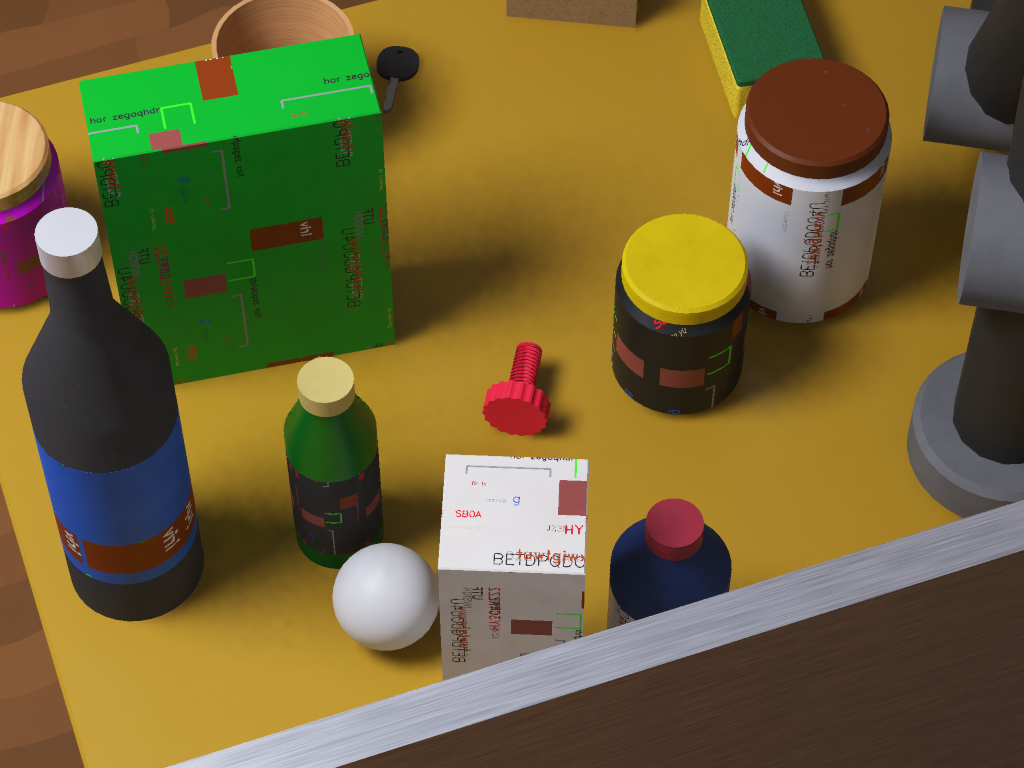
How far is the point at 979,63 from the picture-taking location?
1545 millimetres

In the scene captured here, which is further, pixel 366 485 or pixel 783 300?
pixel 783 300

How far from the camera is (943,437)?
154.8 centimetres

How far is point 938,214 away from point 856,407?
6.27 inches

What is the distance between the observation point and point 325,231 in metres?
1.527

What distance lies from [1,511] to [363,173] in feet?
3.150

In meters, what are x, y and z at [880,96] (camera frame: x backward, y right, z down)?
(-1.545, 0.210, -0.164)

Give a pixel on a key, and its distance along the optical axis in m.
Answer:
(396,69), 1.753 m

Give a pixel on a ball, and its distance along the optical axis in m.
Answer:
[386,596], 1.463 m

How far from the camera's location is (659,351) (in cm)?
154.6

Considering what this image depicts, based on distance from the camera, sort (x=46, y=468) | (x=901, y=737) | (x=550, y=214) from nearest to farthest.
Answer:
1. (x=901, y=737)
2. (x=46, y=468)
3. (x=550, y=214)

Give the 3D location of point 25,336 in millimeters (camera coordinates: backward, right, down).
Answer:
(-1633, -293, -29)

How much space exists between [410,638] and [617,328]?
0.741 ft

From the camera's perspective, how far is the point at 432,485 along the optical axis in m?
1.570

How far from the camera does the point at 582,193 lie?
1.697m

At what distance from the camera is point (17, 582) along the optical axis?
2312mm

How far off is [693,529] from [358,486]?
0.197 meters

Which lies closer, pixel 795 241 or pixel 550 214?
pixel 795 241

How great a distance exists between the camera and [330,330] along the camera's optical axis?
160.2cm
